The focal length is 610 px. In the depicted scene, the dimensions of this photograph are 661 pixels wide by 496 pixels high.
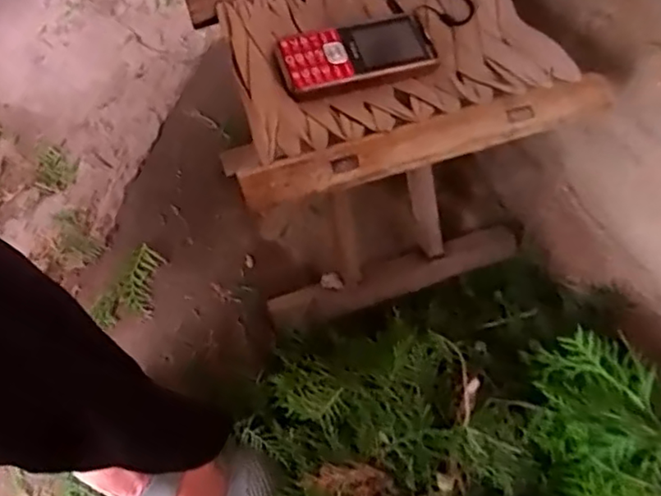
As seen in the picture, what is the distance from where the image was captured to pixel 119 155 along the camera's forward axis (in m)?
0.720

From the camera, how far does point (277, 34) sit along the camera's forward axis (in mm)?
477

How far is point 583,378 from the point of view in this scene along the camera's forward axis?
1.801 feet

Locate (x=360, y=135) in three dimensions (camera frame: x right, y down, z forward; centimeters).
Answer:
(2.0, -8.3, 43.7)

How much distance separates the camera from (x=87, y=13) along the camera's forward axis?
0.805 metres

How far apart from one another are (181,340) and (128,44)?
425 mm

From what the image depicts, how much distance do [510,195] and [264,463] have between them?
40.1cm

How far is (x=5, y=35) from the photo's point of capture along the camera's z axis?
787 mm

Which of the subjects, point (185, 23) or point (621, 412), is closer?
point (621, 412)

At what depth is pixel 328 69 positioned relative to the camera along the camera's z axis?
0.456 meters

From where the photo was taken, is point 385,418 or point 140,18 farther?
point 140,18

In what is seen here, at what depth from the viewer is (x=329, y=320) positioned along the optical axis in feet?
2.046

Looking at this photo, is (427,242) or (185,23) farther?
(185,23)

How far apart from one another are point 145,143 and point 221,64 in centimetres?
14.5

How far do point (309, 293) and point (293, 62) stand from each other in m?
0.270

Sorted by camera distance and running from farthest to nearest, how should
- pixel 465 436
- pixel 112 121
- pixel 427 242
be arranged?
pixel 112 121, pixel 427 242, pixel 465 436

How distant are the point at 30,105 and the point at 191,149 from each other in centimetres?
22.9

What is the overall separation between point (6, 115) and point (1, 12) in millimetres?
172

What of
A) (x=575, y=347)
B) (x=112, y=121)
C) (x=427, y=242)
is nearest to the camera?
(x=575, y=347)

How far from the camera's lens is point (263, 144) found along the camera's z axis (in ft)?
1.421

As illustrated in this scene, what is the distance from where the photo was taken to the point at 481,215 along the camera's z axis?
72.0 cm

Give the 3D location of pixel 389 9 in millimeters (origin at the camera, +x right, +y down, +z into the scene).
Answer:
(49, -201, 496)

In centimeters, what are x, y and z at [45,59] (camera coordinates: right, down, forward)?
(-38.9, -25.7, 77.9)
